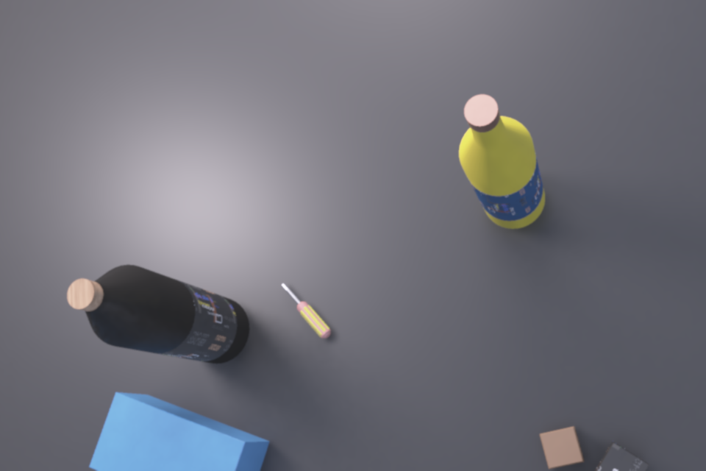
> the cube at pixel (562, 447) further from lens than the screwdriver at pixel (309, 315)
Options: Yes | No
No
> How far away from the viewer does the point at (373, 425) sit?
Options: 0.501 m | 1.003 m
1.003 m
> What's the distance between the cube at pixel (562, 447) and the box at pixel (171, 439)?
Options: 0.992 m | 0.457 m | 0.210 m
0.457 m
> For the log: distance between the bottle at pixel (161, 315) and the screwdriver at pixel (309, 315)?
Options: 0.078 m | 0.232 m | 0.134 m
0.232 m
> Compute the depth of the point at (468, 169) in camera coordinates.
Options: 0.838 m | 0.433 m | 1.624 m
0.838 m
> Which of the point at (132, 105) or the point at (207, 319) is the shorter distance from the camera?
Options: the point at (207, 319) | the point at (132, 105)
the point at (207, 319)
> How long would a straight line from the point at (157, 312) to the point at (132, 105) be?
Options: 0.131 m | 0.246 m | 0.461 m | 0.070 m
0.461 m
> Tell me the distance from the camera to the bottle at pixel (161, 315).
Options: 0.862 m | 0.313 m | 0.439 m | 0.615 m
0.862 m
